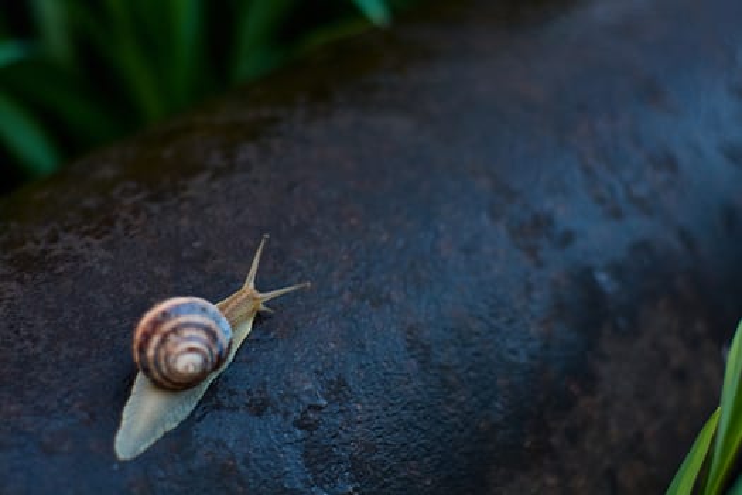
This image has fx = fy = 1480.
The distance between the camera and the striped shell located at [181, 342] comes out to 366 mm.
The snail appears at a camera distance of 366 mm.
The depth of point [351, 301] is 408 mm.
